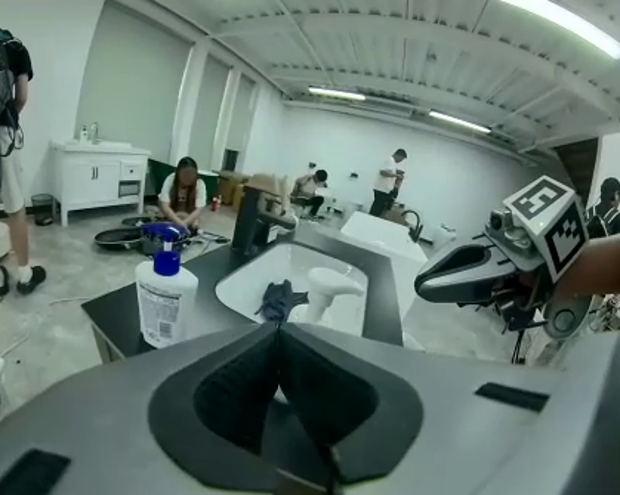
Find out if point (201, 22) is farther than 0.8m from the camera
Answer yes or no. yes
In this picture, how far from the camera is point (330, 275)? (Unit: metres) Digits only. 0.21
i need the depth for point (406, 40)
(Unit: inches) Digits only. 79
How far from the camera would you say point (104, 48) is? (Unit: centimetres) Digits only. 123
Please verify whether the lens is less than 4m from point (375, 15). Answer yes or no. yes
